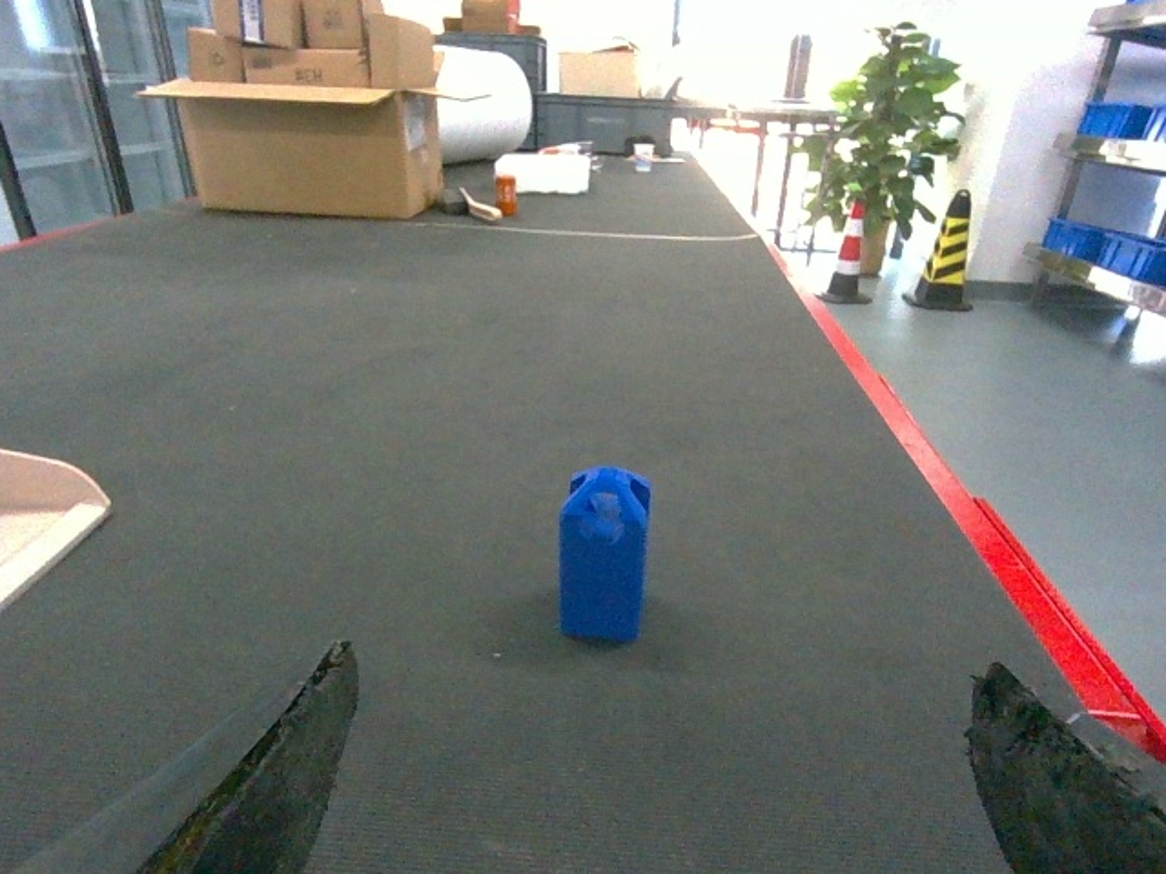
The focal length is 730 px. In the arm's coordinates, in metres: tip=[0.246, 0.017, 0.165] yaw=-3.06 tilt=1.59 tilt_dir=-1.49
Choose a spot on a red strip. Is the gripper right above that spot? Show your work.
Red strip: at (1083, 660)
Spot straight below the gripper: below the picture
Gap right in the picture ~ 0.213 m
Gap up in the picture ~ 0.169 m
Picture right, in the arm's axes = (cos(yaw), sin(yaw)) = (cos(-3.06), sin(-3.06)) = (-0.997, -0.082)
Picture up, in the arm's axes = (-sin(yaw), cos(yaw)) = (0.082, -0.997)
Move = gap right * picture right + gap up * picture up = 0.213 * (-0.997, -0.082) + 0.169 * (0.082, -0.997) = (-0.199, -0.186) m
Goal = tip + move = (0.246, 0.017) + (-0.199, -0.186) = (0.047, -0.169) m
Length of the move = sqrt((-0.199)**2 + (-0.186)**2) = 0.272 m
Lined up (within 0.02 m)? 0.272 >= 0.02, so no
